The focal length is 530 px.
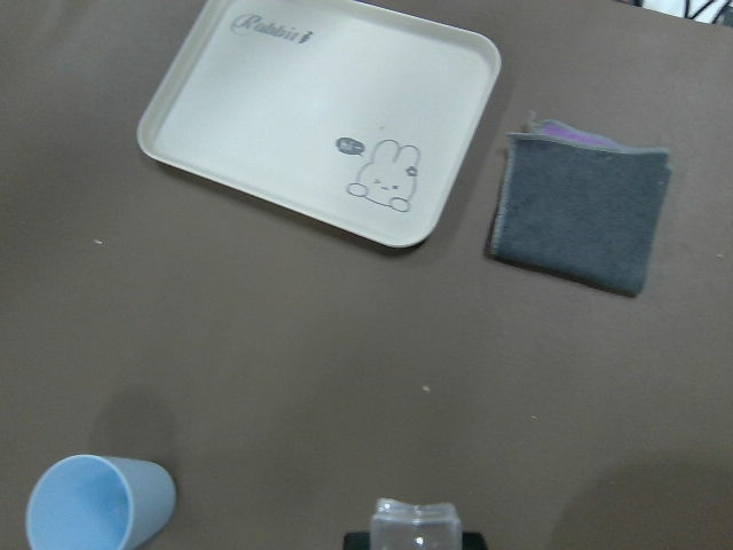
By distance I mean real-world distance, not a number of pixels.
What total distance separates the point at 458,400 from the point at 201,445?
0.701 ft

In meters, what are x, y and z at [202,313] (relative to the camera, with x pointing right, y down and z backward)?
(-0.146, 0.035, -0.467)

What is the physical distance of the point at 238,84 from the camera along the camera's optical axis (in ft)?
1.73

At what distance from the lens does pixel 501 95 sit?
48.6 cm

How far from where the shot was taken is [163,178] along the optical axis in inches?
20.16

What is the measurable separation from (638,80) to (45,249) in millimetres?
573

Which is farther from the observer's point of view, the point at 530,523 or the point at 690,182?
the point at 690,182

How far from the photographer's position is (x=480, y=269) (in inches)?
17.47

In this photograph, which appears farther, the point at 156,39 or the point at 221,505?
the point at 156,39

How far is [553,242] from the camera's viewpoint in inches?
16.92

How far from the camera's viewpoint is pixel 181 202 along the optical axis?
0.50 m

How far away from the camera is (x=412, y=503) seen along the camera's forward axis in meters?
0.40

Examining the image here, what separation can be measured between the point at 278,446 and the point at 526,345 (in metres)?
0.21

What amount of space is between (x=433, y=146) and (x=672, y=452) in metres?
0.31

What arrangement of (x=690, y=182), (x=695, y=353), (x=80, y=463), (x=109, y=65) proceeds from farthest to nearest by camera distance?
(x=109, y=65)
(x=690, y=182)
(x=695, y=353)
(x=80, y=463)

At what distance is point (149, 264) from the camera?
48.8 centimetres

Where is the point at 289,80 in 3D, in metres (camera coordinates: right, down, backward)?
(-0.077, -0.189, -0.520)

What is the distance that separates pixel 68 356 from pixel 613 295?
1.544 ft

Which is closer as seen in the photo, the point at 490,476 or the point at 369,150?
the point at 490,476

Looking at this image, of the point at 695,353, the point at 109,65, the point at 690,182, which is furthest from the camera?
the point at 109,65

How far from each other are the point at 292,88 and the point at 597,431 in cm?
40.5

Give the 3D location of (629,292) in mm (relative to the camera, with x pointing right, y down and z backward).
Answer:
(208, 15, -421)

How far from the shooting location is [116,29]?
573 millimetres
